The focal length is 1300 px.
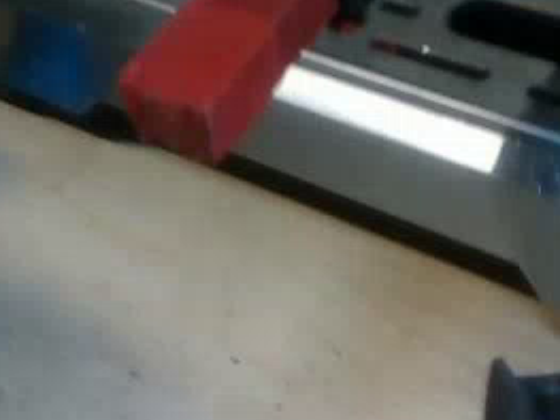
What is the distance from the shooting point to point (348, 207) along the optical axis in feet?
1.334

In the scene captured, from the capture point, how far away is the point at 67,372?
0.376 m

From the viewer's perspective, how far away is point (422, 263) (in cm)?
38.8

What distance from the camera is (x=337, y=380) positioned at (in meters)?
0.363

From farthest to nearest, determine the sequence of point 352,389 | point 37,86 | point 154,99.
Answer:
point 37,86
point 352,389
point 154,99

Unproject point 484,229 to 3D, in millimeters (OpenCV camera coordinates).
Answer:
(56, 5, 363)

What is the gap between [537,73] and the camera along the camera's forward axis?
14.05 inches

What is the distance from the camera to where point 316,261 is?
39.3 centimetres

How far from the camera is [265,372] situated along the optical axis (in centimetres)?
36.8

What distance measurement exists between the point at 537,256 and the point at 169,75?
15.5 cm

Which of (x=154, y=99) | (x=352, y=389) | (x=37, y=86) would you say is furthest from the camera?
(x=37, y=86)

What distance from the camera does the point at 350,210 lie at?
1.331ft

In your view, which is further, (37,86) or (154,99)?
(37,86)

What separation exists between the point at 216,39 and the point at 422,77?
0.135m

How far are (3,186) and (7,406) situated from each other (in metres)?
0.092

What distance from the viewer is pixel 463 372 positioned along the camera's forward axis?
36.0 cm

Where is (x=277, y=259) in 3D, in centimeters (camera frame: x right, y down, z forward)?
(-0.1, 1.5, 39.6)

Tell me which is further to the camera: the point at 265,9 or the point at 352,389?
the point at 352,389

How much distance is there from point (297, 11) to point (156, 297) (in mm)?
166

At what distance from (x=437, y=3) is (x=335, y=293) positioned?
0.089 metres

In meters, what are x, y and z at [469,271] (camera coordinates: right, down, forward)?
(0.055, 0.018, 0.384)
